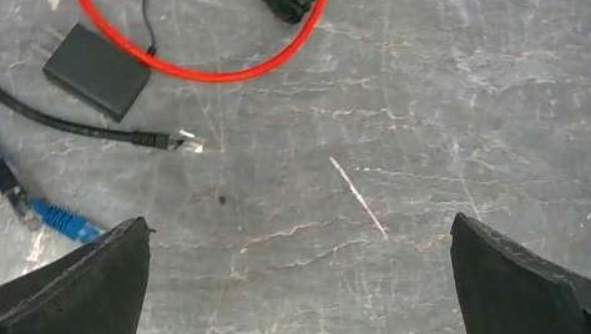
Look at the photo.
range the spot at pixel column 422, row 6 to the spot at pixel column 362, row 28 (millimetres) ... 56
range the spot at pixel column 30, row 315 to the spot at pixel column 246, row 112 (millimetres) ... 278
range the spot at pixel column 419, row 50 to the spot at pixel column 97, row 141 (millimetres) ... 237
